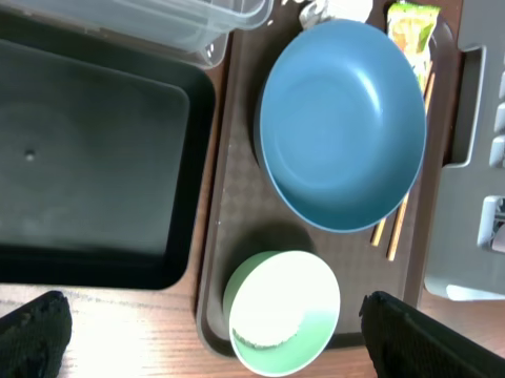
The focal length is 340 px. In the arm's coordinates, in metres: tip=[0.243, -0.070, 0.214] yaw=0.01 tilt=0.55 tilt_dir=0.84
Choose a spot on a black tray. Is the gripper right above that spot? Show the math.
Black tray: pixel (42, 130)
Going straight down, the gripper lands at: (117, 213)
Gap right in the image ~ -0.058 m
Gap up in the image ~ 0.070 m
Image right, in the arm's axes = (cos(yaw), sin(yaw)) = (cos(0.01), sin(0.01)) = (1.000, 0.010)
Image up, in the arm's axes = (-sin(yaw), cos(yaw)) = (-0.010, 1.000)
Move = gap right * image right + gap up * image up = -0.058 * (1.000, 0.010) + 0.070 * (-0.010, 1.000) = (-0.059, 0.069) m
Target = tip + move = (0.243, -0.070) + (-0.059, 0.069) = (0.184, -0.001) m
Distance to move = sqrt((-0.059)**2 + 0.069**2) = 0.091 m
Lined up (within 0.02 m)? 0.091 >= 0.02, so no
